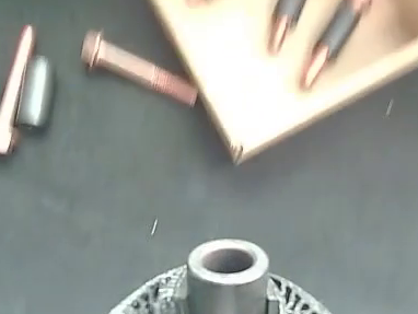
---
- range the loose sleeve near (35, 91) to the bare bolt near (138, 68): 63 mm
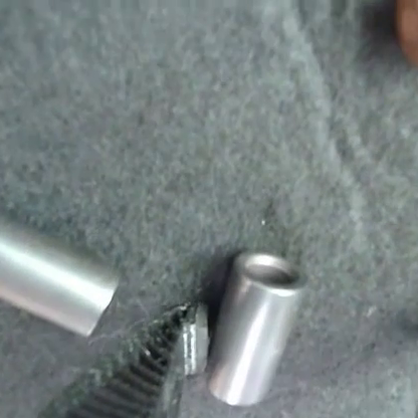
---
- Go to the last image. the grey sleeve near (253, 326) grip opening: 19 mm
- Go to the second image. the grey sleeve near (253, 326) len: 42 mm
